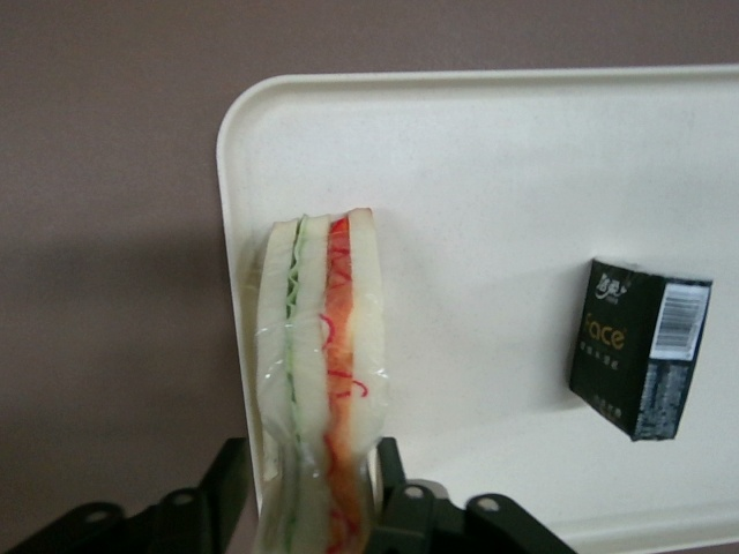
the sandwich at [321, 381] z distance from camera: 14.3 centimeters
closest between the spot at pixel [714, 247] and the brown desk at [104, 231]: the brown desk at [104, 231]
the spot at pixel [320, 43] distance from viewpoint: 20.3 centimeters
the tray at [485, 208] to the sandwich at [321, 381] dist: 12.8 centimeters
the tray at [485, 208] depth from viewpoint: 22.3 centimeters
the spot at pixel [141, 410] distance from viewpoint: 22.5 centimeters
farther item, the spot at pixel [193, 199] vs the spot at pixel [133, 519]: the spot at pixel [193, 199]
